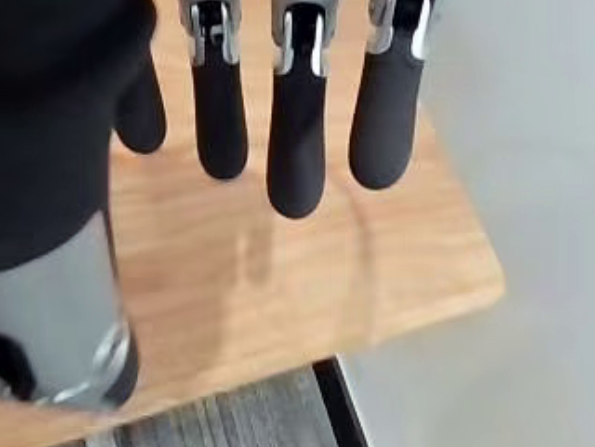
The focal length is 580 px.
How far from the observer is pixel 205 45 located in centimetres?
14.1

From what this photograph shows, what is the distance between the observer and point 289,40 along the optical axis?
0.13 meters

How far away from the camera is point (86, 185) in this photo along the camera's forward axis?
2.53 inches

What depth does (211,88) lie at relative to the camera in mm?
148

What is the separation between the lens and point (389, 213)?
1.188 ft

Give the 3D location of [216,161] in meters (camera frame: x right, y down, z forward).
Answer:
(-0.022, -0.017, 0.160)

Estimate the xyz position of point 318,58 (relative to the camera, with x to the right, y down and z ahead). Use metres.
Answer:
(0.005, -0.039, 0.138)

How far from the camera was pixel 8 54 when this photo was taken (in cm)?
5.0

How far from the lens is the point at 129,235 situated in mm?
266

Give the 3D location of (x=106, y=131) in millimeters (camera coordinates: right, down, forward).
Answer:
(-21, -10, 63)

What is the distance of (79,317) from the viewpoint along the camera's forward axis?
78 mm

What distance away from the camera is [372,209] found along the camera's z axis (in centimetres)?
35.5
